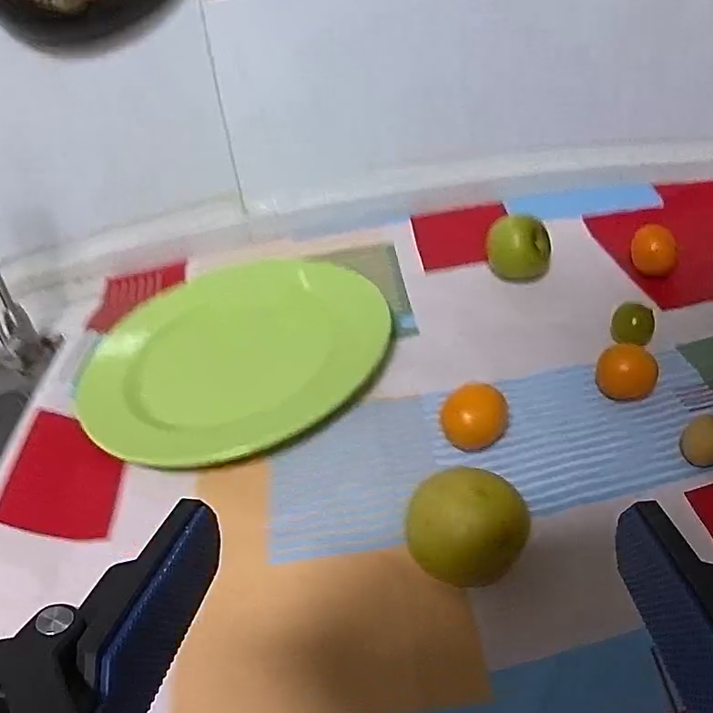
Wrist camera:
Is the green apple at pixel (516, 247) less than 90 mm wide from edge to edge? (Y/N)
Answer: Y
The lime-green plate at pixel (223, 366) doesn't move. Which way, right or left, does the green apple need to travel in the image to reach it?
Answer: left
